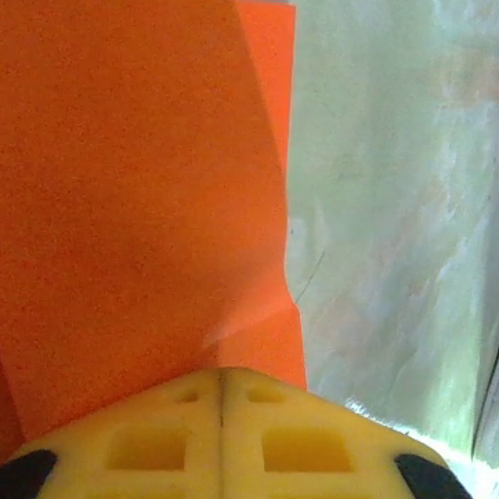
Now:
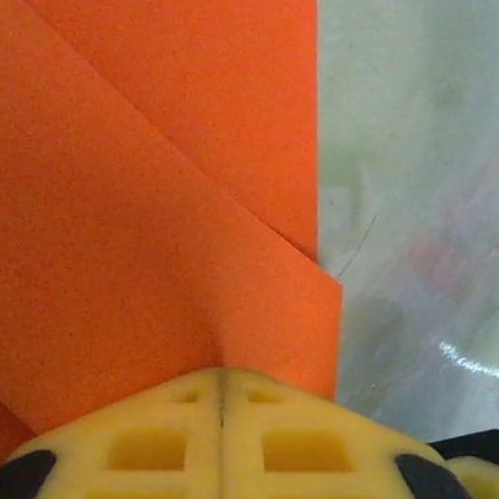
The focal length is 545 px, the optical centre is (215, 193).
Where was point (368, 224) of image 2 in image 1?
[319, 256]
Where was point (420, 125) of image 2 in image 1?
[362, 170]
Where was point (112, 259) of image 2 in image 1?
[110, 263]
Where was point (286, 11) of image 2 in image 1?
[271, 51]
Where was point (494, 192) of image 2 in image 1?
[414, 240]
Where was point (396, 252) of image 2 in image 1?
[338, 286]
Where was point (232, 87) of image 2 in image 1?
[225, 111]
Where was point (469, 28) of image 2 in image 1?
[400, 90]
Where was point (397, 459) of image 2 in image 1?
on the gripper
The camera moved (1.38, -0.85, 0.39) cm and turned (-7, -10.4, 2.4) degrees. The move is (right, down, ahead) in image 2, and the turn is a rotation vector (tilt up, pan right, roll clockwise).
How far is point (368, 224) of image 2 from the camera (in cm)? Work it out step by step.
Same point in image 1: (319, 256)
Lens distortion: small
With the camera's turn undone = (319, 256) rotated by (7, 10.4, -2.4) degrees = (427, 184)
Parallax in x = 427 - 368 = 59 px
Pixels from centre = 427 - 215 = 212 px
Depth = (focal length * move right - pixels from centre * move ahead) / parallax = (545 * 1.38 - 212 * 0.39) / 59 = (752.1 - 82.68) / 59 = 669.42 / 59 = 11.3 cm
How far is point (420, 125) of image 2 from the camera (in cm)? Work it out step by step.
Same point in image 1: (362, 170)
Lens distortion: small
With the camera's turn undone = (362, 170) rotated by (7, 10.4, -2.4) degrees = (475, 90)
Parallax in x = 475 - 420 = 55 px
Pixels from centre = 475 - 215 = 260 px
Depth = (focal length * move right - pixels from centre * move ahead) / parallax = (545 * 1.38 - 260 * 0.39) / 55 = (752.1 - 101.4) / 55 = 650.7 / 55 = 11.8 cm
